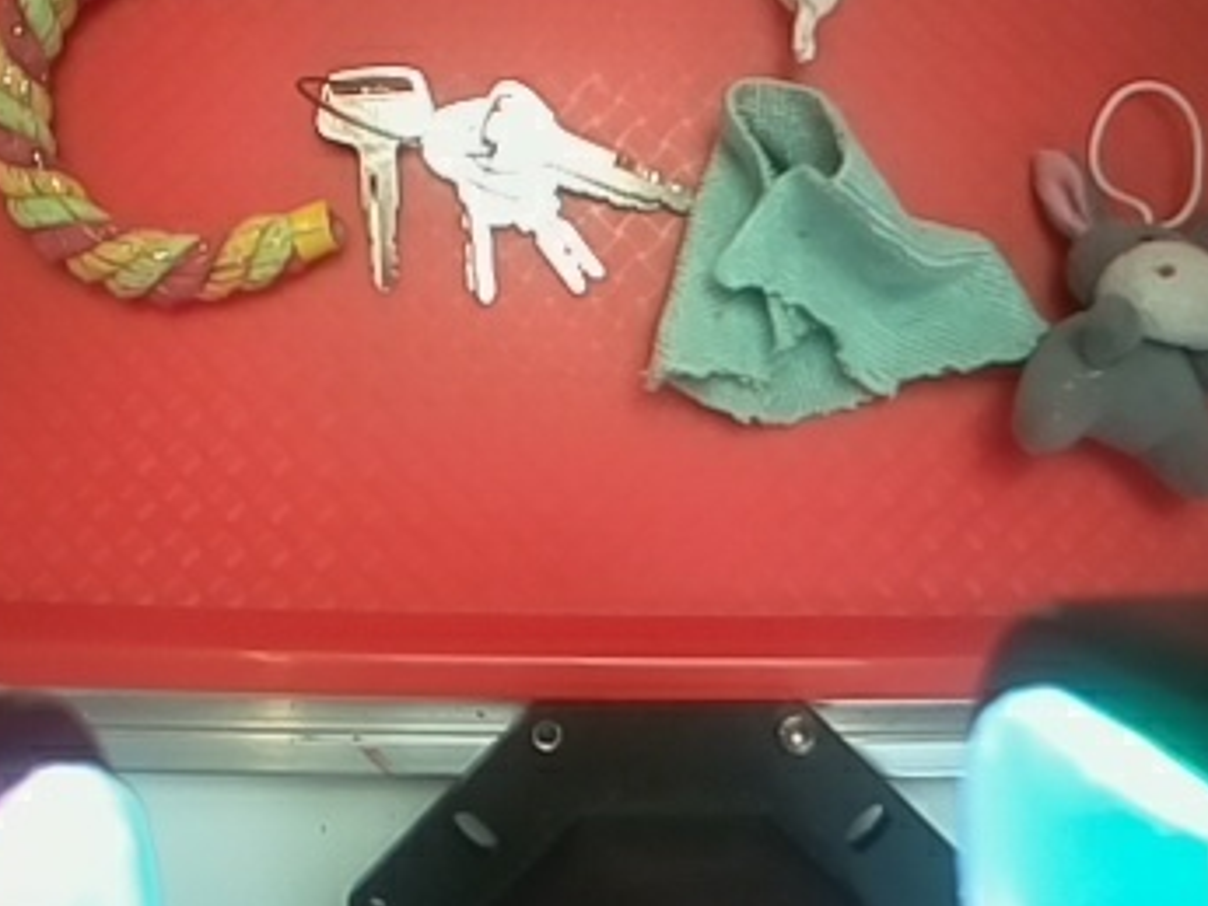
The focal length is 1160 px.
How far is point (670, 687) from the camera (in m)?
0.27
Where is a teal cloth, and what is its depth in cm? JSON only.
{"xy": [831, 267], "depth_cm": 27.6}
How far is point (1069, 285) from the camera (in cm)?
28.8
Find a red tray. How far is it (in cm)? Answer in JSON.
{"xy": [582, 561], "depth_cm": 28.9}
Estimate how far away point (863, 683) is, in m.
0.28
